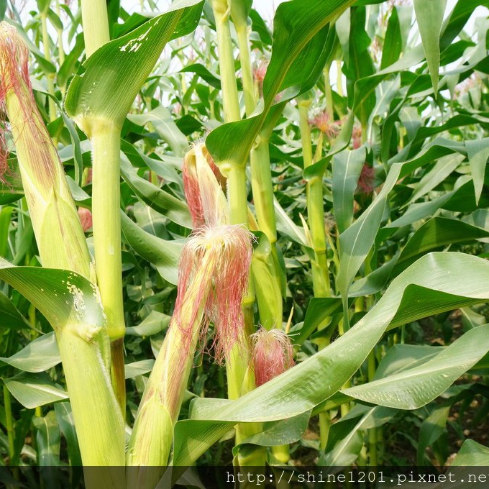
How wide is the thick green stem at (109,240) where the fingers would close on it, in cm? About 2.2 cm
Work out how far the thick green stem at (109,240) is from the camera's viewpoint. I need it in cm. About 54.4 cm
